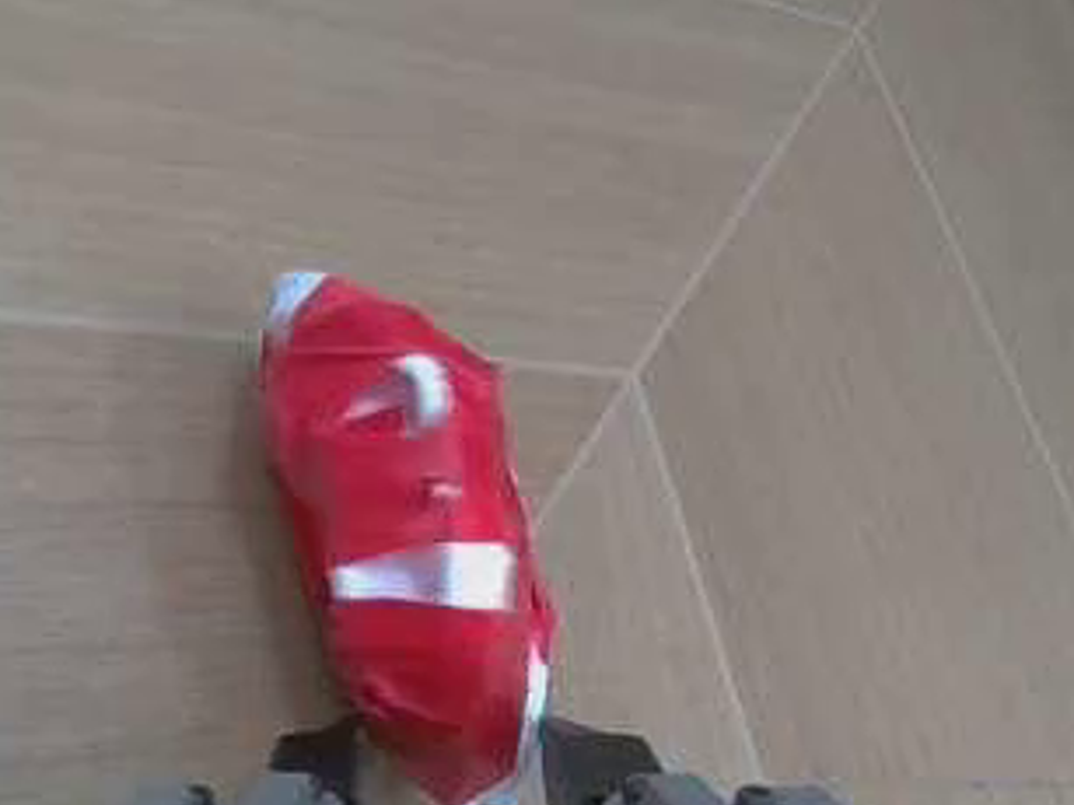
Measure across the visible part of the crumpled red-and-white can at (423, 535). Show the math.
Actual size ≈ 3.7 cm
Edge pixels: (302, 562), (528, 512)
Size in pixels = √((528 − 302)² + (562 − 512)²) = 231 px
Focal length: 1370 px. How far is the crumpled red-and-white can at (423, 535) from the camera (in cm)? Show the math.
Depth = focal length × actual size / size in pixels = 1370 × 3.7 / 231 = 21.9 cm
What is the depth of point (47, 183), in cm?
25.5
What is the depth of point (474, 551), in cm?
20.7
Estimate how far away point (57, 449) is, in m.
0.231
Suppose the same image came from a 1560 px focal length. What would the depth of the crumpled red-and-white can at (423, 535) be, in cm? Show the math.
Depth = focal length × actual size / size in pixels = 1560 × 3.7 / 231 = 25.0 cm
